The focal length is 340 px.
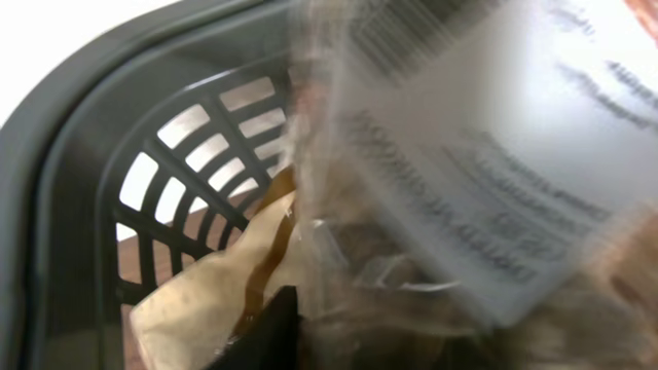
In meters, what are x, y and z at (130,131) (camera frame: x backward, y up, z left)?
(-0.146, 0.024, 0.088)

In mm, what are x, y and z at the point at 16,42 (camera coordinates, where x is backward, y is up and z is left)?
(-199, 85, 188)

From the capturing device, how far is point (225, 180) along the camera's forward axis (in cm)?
21.1

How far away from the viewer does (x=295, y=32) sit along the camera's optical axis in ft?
0.50

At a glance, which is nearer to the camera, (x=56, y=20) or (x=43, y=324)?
(x=43, y=324)

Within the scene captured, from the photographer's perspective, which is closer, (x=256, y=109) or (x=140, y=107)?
(x=140, y=107)

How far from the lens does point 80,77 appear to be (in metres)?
0.13

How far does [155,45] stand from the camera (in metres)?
0.14

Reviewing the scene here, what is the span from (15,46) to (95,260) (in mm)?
173

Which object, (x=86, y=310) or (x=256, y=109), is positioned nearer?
(x=86, y=310)

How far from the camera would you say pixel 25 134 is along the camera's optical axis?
0.12 metres

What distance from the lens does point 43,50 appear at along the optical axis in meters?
0.21

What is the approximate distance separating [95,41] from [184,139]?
0.06 m

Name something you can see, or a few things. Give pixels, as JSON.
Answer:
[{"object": "blurred printed packet", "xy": [494, 154]}]

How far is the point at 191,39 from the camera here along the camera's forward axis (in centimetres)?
14.0

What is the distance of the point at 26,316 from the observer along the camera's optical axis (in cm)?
9.1

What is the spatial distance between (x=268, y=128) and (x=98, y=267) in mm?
111

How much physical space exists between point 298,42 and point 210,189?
0.10m
